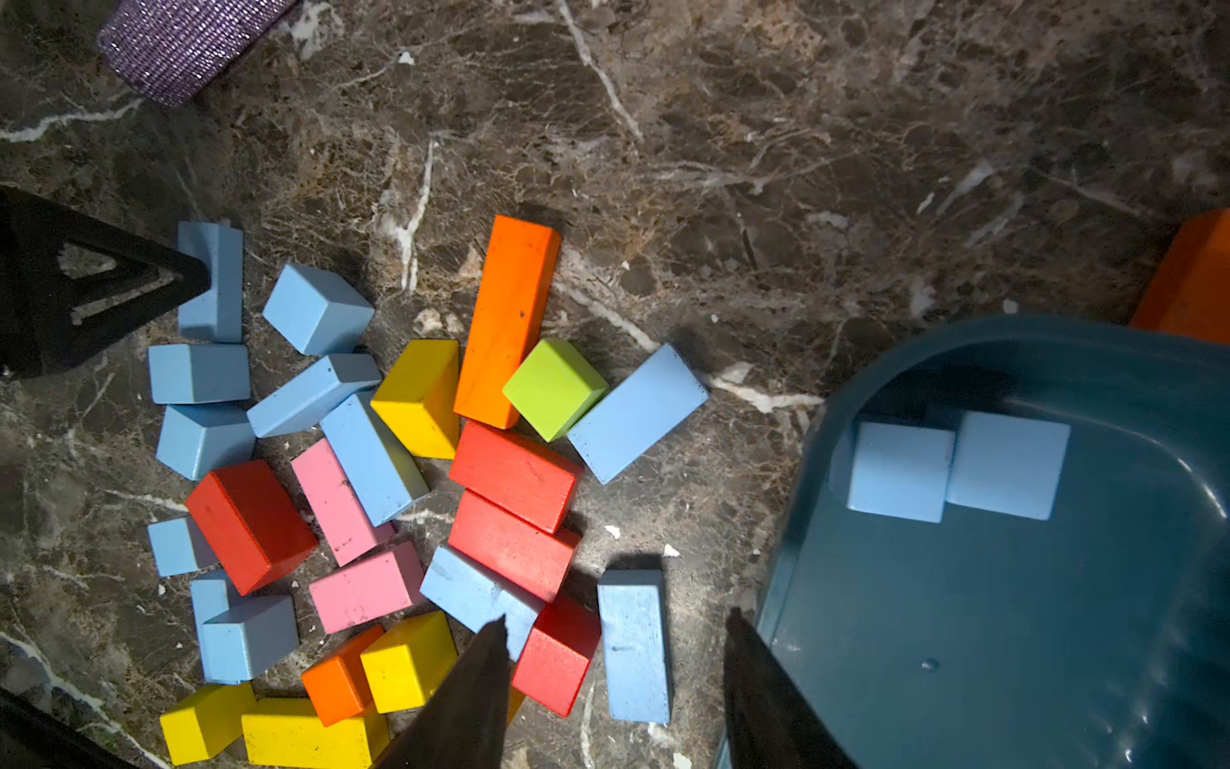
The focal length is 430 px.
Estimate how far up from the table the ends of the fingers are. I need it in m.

0.109 m

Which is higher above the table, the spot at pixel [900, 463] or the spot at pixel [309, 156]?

the spot at pixel [900, 463]

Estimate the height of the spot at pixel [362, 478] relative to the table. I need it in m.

0.016 m

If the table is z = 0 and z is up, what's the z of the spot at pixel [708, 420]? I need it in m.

0.000 m

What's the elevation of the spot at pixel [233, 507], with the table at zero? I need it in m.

0.029 m

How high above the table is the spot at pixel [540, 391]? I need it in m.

0.029 m

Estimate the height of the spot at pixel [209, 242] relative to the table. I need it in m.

0.016 m

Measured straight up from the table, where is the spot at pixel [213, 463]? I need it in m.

0.022 m

